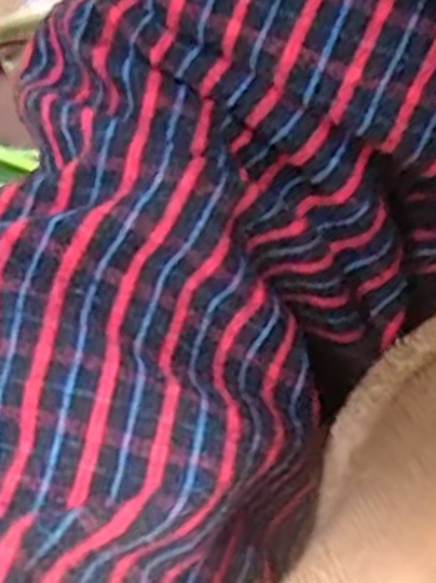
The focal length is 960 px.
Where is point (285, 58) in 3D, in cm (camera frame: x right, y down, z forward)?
(1.5, -5.4, 23.7)

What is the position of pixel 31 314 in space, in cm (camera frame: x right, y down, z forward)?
(-4.2, 0.5, 21.2)

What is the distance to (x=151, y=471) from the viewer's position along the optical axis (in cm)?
20.4

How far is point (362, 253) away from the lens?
286 millimetres

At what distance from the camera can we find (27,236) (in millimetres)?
224

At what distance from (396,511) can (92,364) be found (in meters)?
0.07

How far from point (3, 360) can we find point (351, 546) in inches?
3.29

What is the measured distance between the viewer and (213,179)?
0.761 feet

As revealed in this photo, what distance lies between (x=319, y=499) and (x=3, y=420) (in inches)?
3.99

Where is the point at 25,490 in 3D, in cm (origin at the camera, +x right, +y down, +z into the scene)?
(-4.0, 4.2, 19.8)

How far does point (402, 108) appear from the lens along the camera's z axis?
244 millimetres

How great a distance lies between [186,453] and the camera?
20.7cm

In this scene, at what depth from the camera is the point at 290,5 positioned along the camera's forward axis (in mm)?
232

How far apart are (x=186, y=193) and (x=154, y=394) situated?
49 millimetres

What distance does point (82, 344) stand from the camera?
8.26 inches

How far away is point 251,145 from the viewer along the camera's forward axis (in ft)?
0.87
